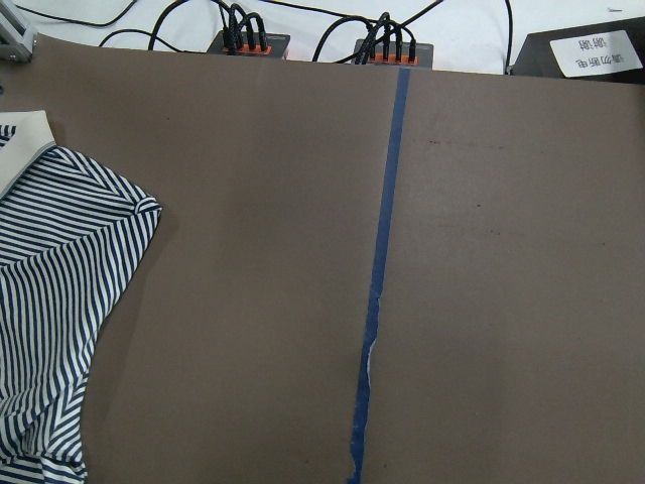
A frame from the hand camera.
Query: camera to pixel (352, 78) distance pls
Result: about 44.3 centimetres
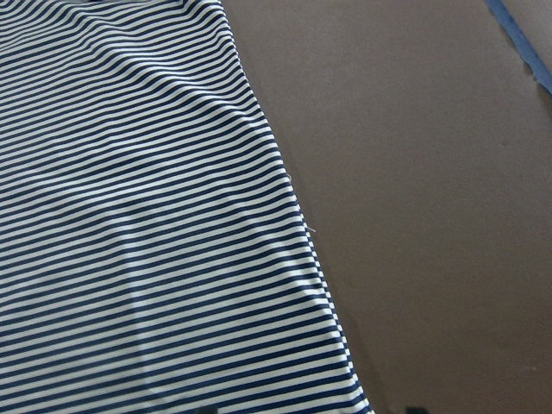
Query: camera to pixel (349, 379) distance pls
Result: about 21.0 centimetres
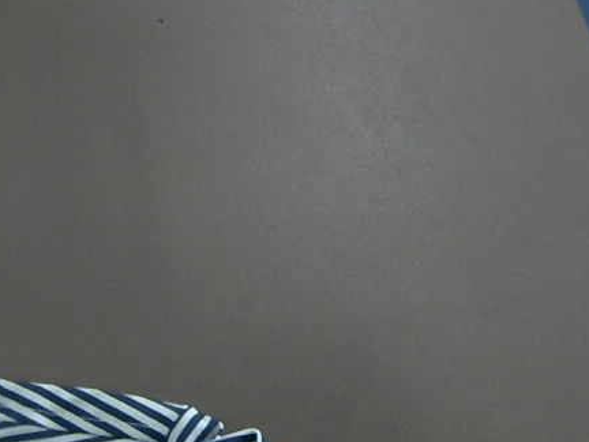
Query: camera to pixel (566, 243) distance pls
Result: about 27.7 centimetres
